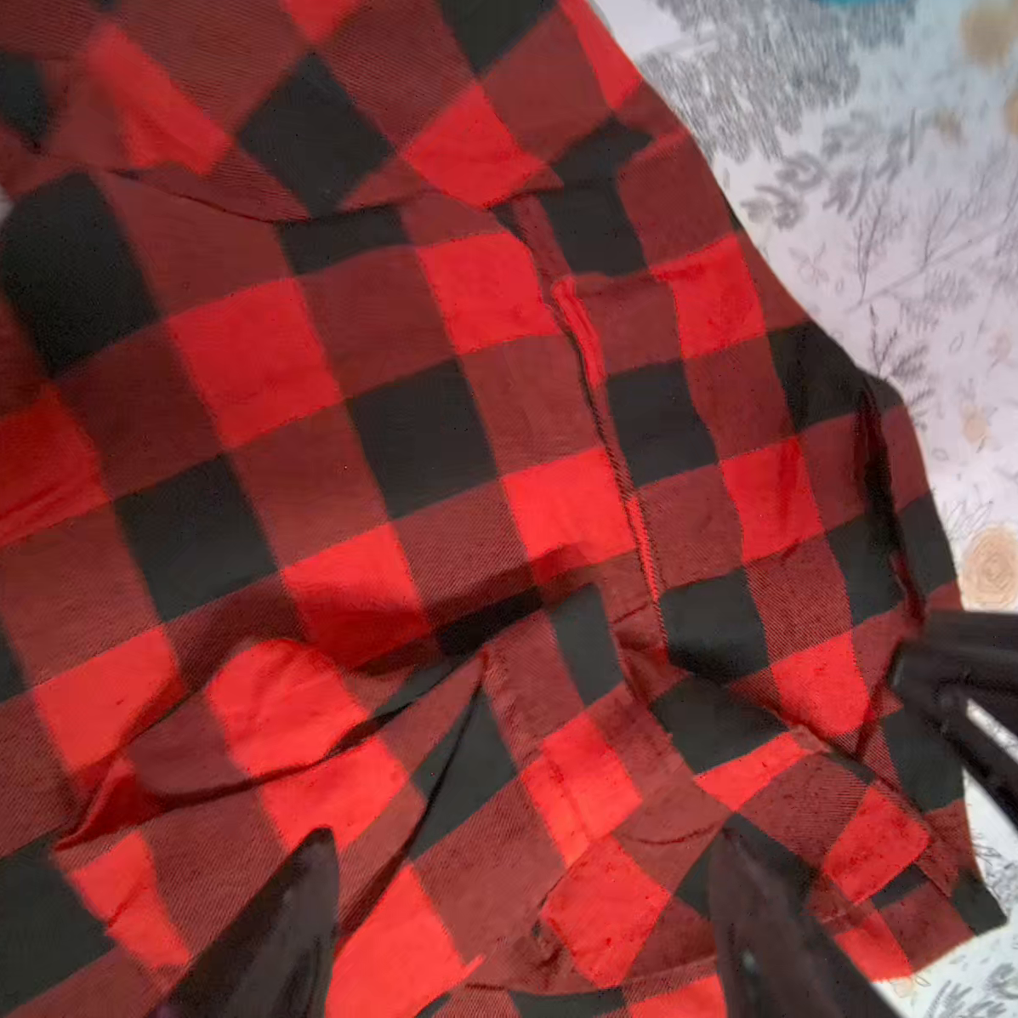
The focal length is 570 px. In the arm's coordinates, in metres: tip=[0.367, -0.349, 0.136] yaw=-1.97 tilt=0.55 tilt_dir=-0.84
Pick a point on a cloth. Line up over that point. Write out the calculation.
Cloth: pixel (360, 488)
Spot straight below the gripper: (453, 712)
Gap right in the image ≈ -0.029 m
Gap up in the image ≈ 0.067 m
Image right, in the arm's axes = (cos(yaw), sin(yaw)) = (cos(-1.97), sin(-1.97)) = (-0.389, -0.921)
Image up, in the arm's axes = (-sin(yaw), cos(yaw)) = (0.921, -0.389)
Move = gap right × image right + gap up × image up = -0.029 × (-0.389, -0.921) + 0.067 × (0.921, -0.389) = (0.073, 0.001) m
Target = tip + move = (0.367, -0.349) + (0.073, 0.001) = (0.440, -0.348) m
Distance to move = √(0.073² + 0.001²) = 0.073 m
Lined up to begin with (within 0.02 m)? 0.073 ≥ 0.02, so no
